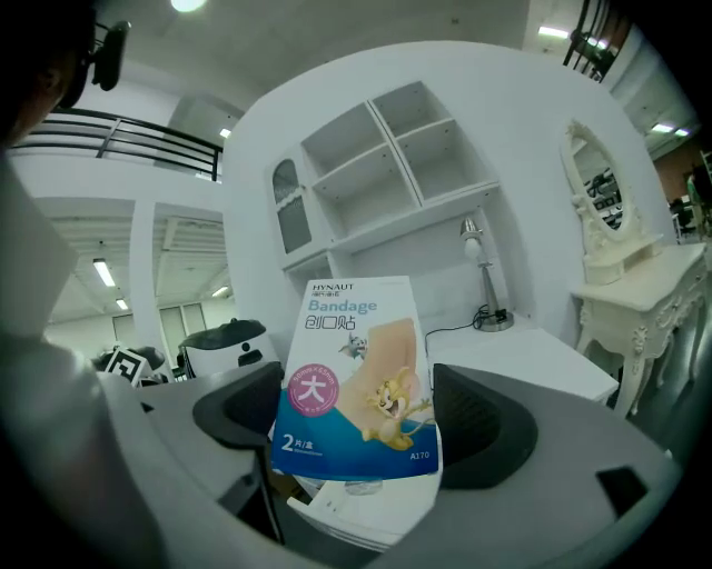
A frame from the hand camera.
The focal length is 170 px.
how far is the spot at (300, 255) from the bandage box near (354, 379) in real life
0.733 m

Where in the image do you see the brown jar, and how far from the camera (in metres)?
I can't spot any brown jar.

